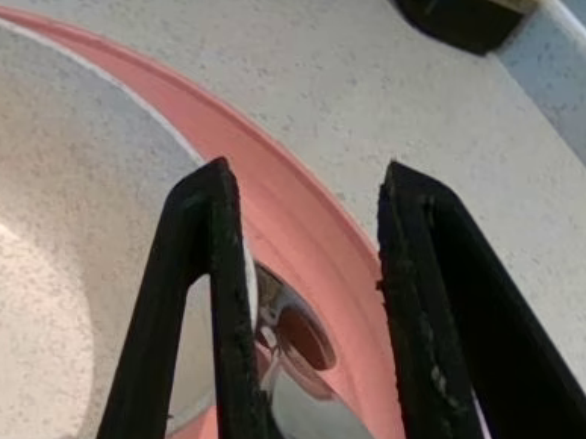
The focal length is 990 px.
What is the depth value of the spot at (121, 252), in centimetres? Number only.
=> 24.6
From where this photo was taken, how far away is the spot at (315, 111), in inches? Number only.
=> 15.6
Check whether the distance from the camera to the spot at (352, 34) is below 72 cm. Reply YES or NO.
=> YES
